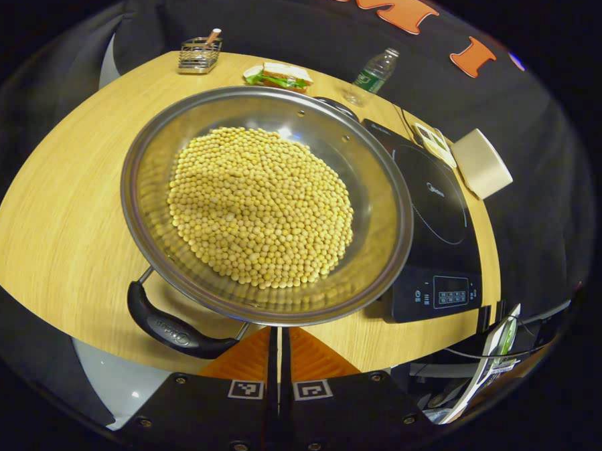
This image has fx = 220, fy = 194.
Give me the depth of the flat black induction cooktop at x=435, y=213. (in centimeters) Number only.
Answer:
25.0
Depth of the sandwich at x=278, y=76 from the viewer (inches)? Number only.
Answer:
12.6
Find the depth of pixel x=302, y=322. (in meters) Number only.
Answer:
0.115
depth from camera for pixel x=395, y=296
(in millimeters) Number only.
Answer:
175
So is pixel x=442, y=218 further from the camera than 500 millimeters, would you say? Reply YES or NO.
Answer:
NO.
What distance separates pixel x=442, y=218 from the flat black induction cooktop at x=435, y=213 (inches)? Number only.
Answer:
0.7
